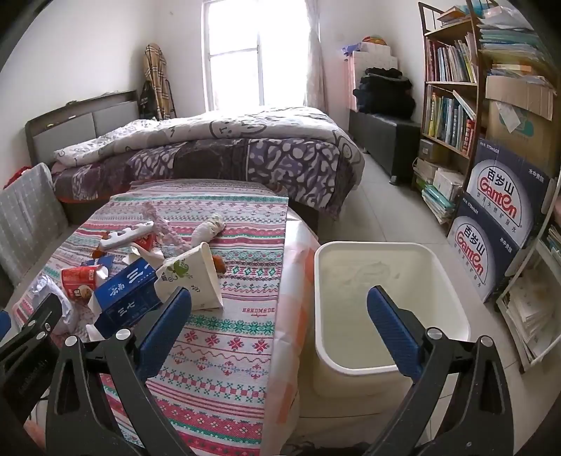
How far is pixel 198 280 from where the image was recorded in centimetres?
24.1

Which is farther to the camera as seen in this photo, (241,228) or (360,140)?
(360,140)

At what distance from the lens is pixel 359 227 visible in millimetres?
856

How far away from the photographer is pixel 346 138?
2.252 ft

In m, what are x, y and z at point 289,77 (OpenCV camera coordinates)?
(0.111, -1.829, 2.134)

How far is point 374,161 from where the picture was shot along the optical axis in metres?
1.577

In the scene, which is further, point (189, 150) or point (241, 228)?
point (189, 150)

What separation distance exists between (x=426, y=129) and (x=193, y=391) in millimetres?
1365

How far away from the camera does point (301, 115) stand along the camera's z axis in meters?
0.898

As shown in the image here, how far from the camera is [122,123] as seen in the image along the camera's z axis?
1.663 meters

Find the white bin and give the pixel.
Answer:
(385, 364)

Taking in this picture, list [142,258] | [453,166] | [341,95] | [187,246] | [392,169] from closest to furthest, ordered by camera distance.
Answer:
[142,258] → [187,246] → [453,166] → [392,169] → [341,95]

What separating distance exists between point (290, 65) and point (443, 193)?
7.526 feet

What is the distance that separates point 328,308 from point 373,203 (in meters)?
0.750

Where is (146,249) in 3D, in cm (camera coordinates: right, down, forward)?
(-21.2, 3.2, 29.3)

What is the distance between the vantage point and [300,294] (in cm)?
28.6

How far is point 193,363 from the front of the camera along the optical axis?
0.192 meters

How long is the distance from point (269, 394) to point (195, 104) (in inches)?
120.13
